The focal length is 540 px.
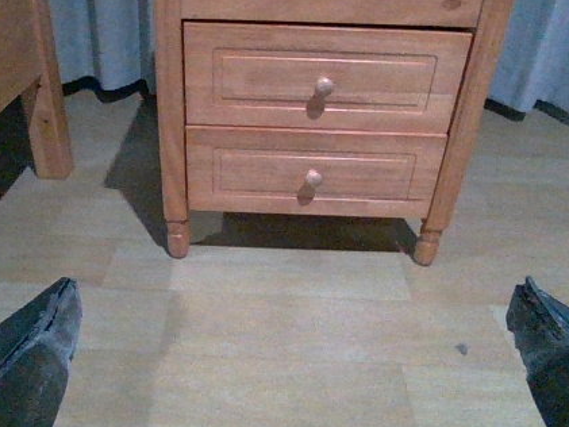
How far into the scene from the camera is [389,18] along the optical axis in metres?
0.67

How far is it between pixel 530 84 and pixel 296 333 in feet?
2.99

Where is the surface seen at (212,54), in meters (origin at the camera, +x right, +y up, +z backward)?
(-0.093, 0.205, -0.684)

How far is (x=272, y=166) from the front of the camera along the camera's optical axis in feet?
2.54

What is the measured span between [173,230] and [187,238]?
28mm

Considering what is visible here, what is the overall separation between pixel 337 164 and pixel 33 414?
714 millimetres

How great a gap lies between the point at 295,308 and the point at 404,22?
1.395 ft

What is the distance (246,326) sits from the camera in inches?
30.36

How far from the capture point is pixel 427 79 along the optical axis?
72.0 centimetres

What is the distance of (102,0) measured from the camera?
110.5cm

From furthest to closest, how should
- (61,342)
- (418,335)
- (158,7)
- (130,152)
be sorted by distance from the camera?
(130,152), (418,335), (158,7), (61,342)

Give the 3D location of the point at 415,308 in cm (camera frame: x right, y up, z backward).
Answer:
(19.5, -14.2, -83.1)

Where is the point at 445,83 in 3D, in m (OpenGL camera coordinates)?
(0.212, 0.173, -0.724)

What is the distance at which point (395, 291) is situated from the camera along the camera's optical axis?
863 mm

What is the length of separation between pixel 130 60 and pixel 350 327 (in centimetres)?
81.4

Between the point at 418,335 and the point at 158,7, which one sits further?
the point at 418,335

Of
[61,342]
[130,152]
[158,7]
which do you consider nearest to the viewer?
[61,342]

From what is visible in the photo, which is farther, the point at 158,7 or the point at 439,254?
the point at 439,254

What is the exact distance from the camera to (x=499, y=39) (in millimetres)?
686

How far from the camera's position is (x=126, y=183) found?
107.2cm

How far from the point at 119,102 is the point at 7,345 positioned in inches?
55.22

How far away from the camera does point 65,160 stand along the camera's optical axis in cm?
101.7

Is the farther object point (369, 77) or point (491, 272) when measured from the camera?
point (491, 272)
